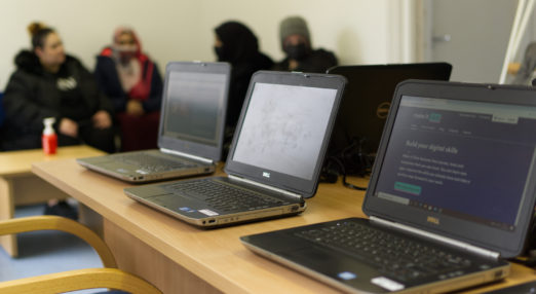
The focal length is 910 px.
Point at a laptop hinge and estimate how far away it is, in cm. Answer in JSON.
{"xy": [439, 239], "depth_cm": 153.7}
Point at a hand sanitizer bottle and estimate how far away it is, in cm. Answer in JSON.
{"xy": [49, 137], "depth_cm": 356.1}
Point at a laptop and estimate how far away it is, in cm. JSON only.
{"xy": [262, 155], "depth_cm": 190.5}
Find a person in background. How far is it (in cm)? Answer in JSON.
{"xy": [241, 66], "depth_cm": 448.5}
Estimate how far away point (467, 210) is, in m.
1.52
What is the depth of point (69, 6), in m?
5.14
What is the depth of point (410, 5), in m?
4.14
